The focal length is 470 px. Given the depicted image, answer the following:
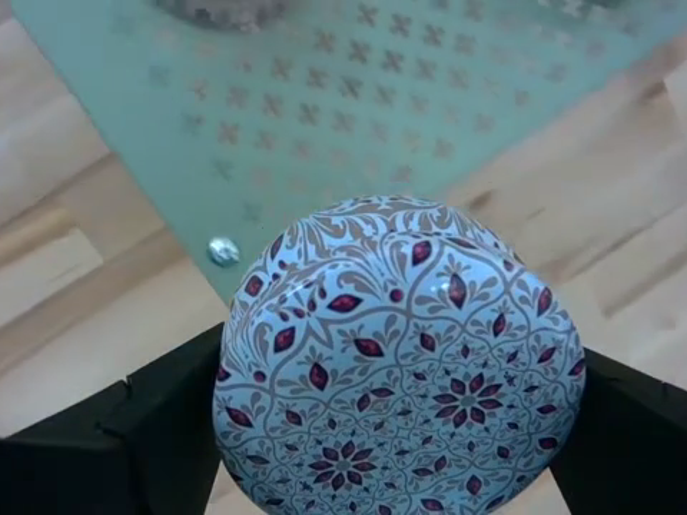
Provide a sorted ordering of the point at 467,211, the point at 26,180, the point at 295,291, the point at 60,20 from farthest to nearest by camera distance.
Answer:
the point at 467,211, the point at 26,180, the point at 60,20, the point at 295,291

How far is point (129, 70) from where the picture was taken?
5.25 inches

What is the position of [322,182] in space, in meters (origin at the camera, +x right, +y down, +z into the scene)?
(-0.007, -0.024, 0.149)

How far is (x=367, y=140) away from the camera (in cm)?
15.0

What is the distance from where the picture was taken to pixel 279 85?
14.2 cm

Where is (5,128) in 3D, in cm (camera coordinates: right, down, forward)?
(-18.4, -7.0, 24.7)

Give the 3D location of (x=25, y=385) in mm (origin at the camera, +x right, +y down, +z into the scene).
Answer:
(-188, 76, 268)

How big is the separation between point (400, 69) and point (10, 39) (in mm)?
222

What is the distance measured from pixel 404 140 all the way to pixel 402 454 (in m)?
0.105

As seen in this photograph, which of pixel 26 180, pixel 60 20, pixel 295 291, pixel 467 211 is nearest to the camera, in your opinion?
pixel 295 291

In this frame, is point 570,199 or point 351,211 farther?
point 570,199

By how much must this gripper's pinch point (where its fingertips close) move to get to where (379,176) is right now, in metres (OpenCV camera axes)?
(0.004, -0.047, 0.043)

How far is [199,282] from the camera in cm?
27.9

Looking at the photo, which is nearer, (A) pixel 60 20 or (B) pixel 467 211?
(A) pixel 60 20

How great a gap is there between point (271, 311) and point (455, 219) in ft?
0.106

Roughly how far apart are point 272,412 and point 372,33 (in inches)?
4.79

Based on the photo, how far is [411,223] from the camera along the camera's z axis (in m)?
0.071

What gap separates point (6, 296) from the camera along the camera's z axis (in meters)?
0.259

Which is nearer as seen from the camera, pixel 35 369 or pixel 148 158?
pixel 148 158

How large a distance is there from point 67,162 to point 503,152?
0.230 meters

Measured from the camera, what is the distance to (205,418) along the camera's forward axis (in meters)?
0.082

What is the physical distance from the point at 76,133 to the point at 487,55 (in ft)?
0.722

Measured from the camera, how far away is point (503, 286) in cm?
6.9

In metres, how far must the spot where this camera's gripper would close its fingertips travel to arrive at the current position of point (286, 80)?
0.085

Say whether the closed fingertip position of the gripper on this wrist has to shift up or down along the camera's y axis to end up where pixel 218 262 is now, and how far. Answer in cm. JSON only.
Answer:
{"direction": "up", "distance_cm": 1.9}

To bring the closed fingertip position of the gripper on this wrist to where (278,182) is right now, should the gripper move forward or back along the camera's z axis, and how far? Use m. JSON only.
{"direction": "forward", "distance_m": 0.037}

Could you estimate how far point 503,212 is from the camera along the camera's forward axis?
1.015 feet
